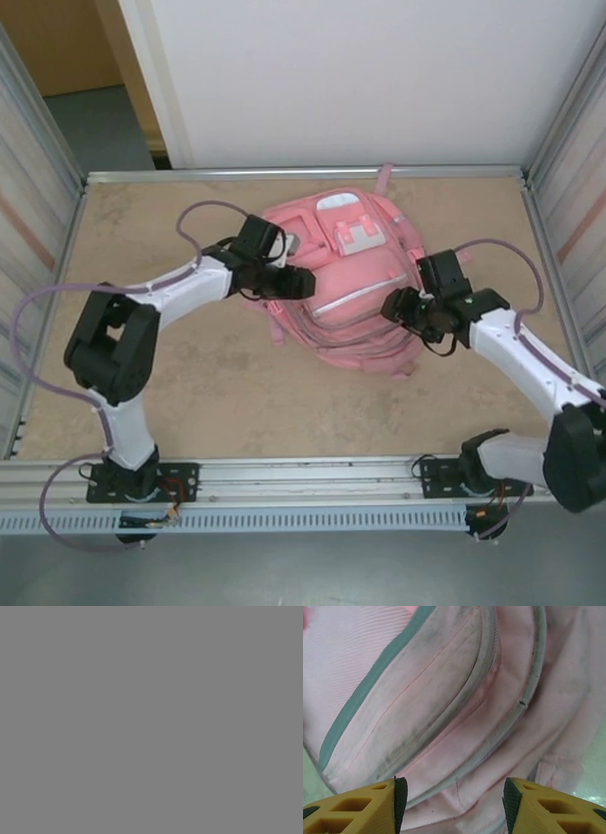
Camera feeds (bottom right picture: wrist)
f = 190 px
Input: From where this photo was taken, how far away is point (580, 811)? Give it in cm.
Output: Point (580, 811) has a depth from the camera of 6.1 cm.
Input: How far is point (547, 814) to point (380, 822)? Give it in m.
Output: In the real scene, point (547, 814) and point (380, 822) are separated by 0.056 m, point to point.
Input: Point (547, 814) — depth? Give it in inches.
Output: Measured from the camera, point (547, 814) is 2.4 in away.
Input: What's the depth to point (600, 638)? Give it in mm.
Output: From the lens, point (600, 638) is about 136 mm away.
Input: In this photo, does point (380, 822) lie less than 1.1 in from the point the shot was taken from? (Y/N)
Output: N
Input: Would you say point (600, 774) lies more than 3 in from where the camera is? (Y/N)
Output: Y
